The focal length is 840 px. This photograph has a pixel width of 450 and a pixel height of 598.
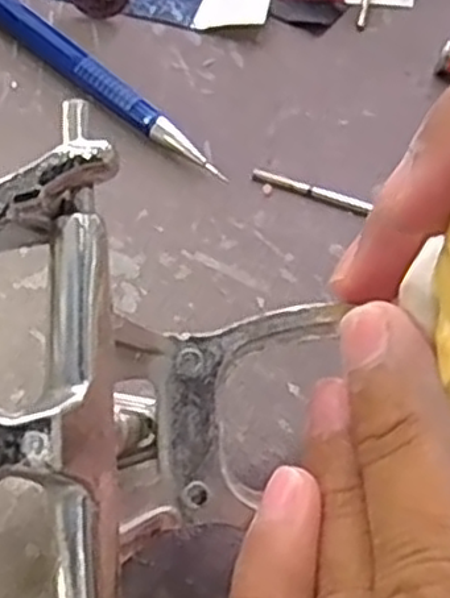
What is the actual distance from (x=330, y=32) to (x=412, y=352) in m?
0.142

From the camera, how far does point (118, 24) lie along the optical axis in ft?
0.785

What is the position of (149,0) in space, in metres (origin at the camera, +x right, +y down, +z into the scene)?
(-0.023, -0.090, 0.244)

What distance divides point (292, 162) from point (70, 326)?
102 mm

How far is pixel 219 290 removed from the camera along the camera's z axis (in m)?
0.186

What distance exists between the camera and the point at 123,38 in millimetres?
236

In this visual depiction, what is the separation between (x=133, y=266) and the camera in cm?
18.8

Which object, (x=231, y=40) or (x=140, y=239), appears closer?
(x=140, y=239)

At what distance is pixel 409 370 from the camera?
5.17 inches

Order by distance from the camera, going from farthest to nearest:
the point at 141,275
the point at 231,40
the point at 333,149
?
the point at 231,40 > the point at 333,149 > the point at 141,275

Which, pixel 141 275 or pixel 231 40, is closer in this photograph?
pixel 141 275

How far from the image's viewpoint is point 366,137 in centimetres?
22.0

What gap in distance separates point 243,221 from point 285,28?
3.10 inches

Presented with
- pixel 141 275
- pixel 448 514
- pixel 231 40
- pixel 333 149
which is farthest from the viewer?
pixel 231 40

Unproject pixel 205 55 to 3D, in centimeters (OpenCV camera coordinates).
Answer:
(-0.6, -6.9, 23.3)

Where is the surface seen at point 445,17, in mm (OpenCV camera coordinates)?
(69, -88, 253)

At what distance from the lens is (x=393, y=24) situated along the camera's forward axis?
0.250 meters

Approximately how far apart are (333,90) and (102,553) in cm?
15.1

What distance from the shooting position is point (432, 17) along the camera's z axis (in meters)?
0.253

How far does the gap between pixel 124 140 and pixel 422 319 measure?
103 mm

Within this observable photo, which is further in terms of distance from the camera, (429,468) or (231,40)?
(231,40)

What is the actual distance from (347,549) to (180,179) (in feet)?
0.343

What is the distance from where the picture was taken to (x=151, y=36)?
237mm
